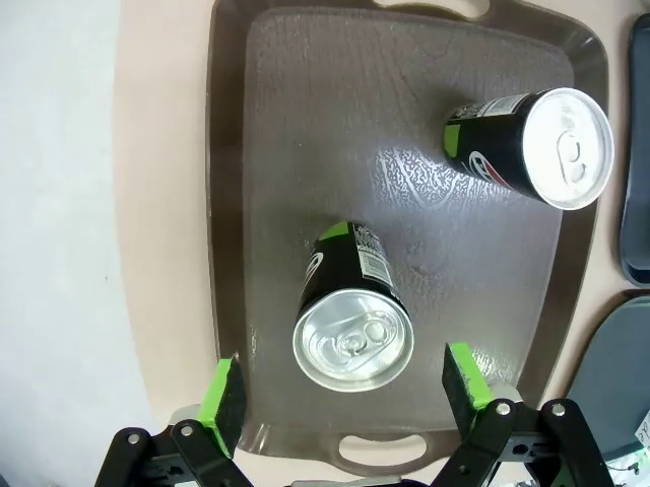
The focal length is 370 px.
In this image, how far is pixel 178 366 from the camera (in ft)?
1.011

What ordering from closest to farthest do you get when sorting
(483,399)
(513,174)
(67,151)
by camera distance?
(483,399), (513,174), (67,151)

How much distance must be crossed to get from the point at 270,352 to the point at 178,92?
0.216 m

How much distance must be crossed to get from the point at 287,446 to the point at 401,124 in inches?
11.63

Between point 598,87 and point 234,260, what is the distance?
31.6cm

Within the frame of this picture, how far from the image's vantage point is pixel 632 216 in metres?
0.252

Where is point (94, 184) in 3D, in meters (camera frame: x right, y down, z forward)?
(-0.191, -0.054, 0.262)

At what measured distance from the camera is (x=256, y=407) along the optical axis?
31.6 cm

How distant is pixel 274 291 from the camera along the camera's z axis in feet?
0.910

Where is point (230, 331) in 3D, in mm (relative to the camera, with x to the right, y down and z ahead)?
(-74, 65, 277)

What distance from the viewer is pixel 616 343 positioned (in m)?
0.293

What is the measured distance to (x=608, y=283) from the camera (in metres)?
0.274

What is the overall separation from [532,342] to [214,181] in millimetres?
295

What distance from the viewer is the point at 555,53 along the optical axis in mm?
215

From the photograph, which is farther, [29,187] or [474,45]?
[29,187]

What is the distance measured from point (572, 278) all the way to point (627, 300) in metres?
0.105

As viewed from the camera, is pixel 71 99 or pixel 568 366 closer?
pixel 71 99

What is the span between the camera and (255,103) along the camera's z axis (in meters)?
0.236

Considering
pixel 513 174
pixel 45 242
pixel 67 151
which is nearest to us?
pixel 513 174

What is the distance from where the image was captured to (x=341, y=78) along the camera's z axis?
0.230 meters

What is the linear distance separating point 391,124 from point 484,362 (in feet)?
0.709

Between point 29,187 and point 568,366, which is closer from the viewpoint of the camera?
point 29,187

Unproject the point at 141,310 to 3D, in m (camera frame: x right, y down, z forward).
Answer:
(-0.160, 0.054, 0.292)
